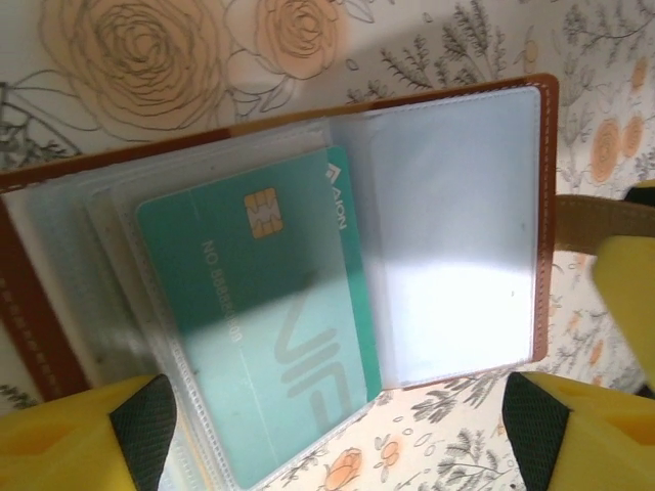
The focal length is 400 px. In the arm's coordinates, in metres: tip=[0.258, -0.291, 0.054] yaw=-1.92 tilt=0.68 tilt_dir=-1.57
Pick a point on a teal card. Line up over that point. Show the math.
Teal card: at (266, 338)
Where the gripper would land: (291, 356)
Gap right in the image ≈ -0.007 m
Gap up in the image ≈ 0.008 m
Image right, in the arm's axes = (cos(yaw), sin(yaw)) = (cos(-1.92), sin(-1.92)) = (-0.342, -0.940)
Image up, in the arm's axes = (-sin(yaw), cos(yaw)) = (0.940, -0.342)
Move = gap right × image right + gap up × image up = -0.007 × (-0.342, -0.940) + 0.008 × (0.940, -0.342) = (0.010, 0.004) m
Goal = tip + move = (0.258, -0.291) + (0.010, 0.004) = (0.268, -0.287) m
Length of the move = √(0.010² + 0.004²) = 0.011 m
Lined up to begin with (within 0.02 m)? 0.011 < 0.02, so yes
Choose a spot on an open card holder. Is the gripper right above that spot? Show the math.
Open card holder: at (460, 225)
Where the gripper would land: (291, 356)
Gap right in the image ≈ 0.056 m
Gap up in the image ≈ 0.031 m
Image right, in the arm's axes = (cos(yaw), sin(yaw)) = (cos(-1.92), sin(-1.92)) = (-0.342, -0.940)
Image up, in the arm's axes = (-sin(yaw), cos(yaw)) = (0.940, -0.342)
Move = gap right × image right + gap up × image up = 0.056 × (-0.342, -0.940) + 0.031 × (0.940, -0.342) = (0.010, -0.063) m
Goal = tip + move = (0.258, -0.291) + (0.010, -0.063) = (0.268, -0.354) m
Length of the move = √(0.010² + (-0.063)²) = 0.064 m
Lined up (within 0.02 m)? 0.064 ≥ 0.02, so no
